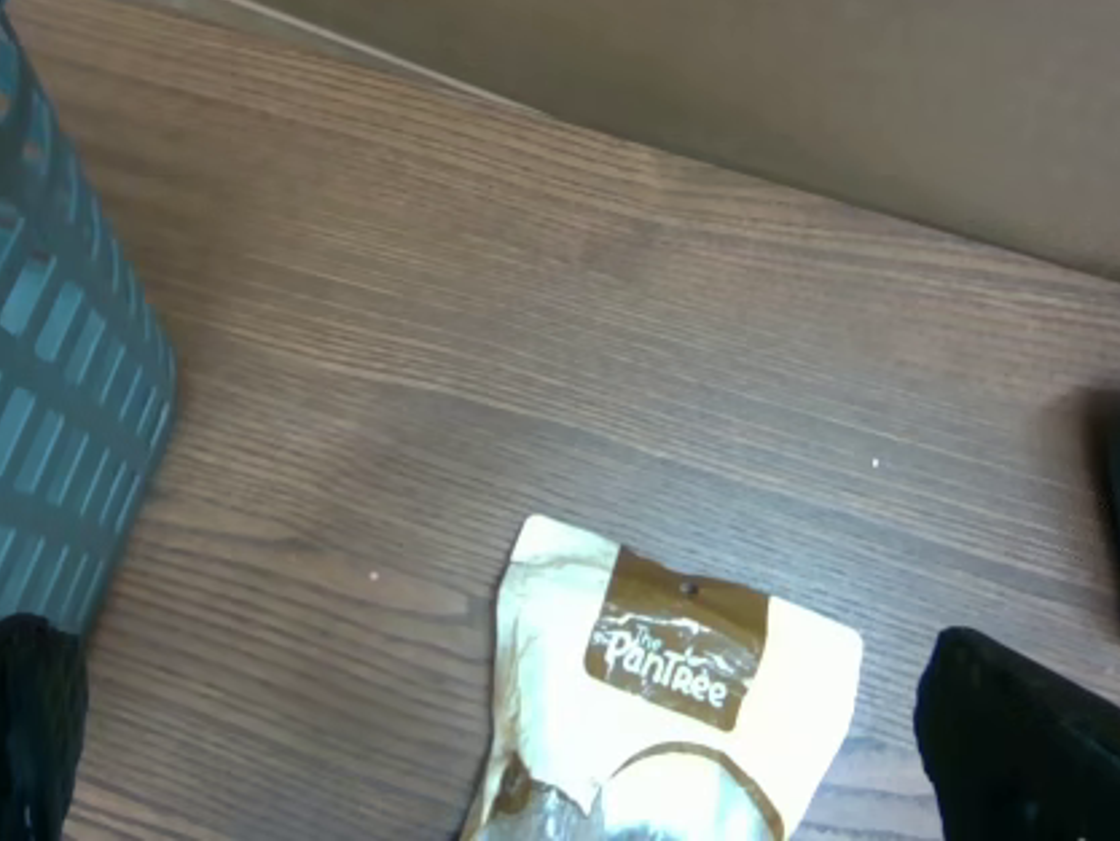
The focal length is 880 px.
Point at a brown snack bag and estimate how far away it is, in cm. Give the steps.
Position in the image: (678, 681)
Edges: (494, 676), (848, 729)
Size in the image = sqrt((848 - 494)^2 + (729 - 676)^2) = 358 px
Real size: about 14.9 cm
Distance from the camera = focal length * real size / size in the image = 880 * 14.9 / 358 = 36.6 cm
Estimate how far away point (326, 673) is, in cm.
37.8
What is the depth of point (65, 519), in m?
0.297
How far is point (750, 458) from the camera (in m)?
0.415
